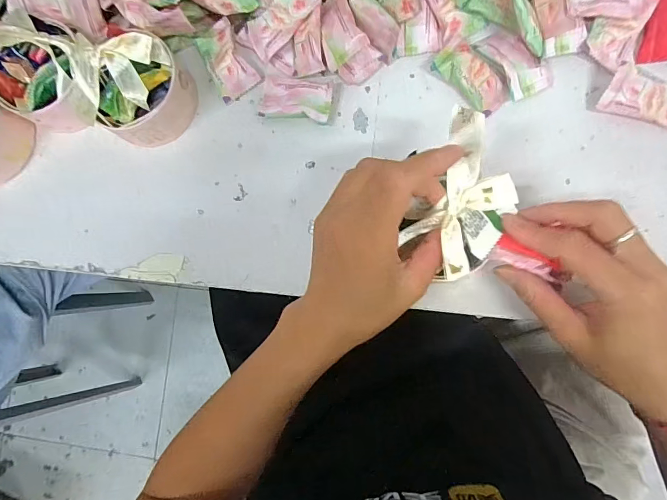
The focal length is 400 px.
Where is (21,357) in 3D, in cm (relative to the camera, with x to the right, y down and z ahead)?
(-48.9, 16.9, 62.8)

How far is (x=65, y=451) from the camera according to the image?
3.809 ft

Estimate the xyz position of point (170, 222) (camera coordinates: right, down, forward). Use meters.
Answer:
(-0.143, -0.024, 0.352)

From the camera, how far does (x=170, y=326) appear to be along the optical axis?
3.770 ft

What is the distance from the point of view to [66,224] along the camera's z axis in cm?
37.2

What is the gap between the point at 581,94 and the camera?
0.317 meters

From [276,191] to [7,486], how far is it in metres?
1.437

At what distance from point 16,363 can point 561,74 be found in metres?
0.809

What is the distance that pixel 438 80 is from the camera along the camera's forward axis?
33.2 cm

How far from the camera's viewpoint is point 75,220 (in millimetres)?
370

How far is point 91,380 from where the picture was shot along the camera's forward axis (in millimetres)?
1219

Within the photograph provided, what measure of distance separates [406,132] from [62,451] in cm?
136.5

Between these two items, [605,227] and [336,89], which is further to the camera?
[336,89]

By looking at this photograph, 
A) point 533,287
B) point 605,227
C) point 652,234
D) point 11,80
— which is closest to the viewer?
point 605,227

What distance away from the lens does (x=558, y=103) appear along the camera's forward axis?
31.8 centimetres

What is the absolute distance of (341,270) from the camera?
0.769 feet

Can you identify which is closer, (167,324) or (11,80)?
(11,80)

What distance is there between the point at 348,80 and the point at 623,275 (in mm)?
246

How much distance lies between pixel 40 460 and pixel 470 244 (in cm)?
143.7

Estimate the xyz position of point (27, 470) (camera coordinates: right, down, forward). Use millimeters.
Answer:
(-895, 646, 1174)

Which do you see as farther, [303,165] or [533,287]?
[303,165]

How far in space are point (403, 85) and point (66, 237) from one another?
0.329 metres

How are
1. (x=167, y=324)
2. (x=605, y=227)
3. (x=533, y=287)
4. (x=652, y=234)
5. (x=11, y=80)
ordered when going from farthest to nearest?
(x=167, y=324)
(x=11, y=80)
(x=652, y=234)
(x=533, y=287)
(x=605, y=227)
